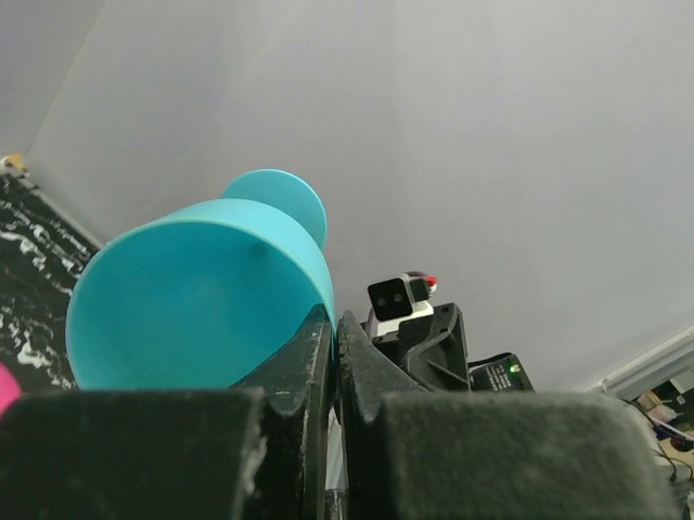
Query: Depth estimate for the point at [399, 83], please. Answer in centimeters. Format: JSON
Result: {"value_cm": 59.5}
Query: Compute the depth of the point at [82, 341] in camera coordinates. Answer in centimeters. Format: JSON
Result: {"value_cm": 13.4}
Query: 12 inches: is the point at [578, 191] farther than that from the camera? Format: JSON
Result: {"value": true}
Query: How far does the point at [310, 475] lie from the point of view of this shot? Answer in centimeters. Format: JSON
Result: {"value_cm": 6.5}
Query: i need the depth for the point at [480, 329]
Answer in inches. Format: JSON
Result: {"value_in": 28.9}
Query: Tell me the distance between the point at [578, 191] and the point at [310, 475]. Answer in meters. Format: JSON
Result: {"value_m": 0.663}
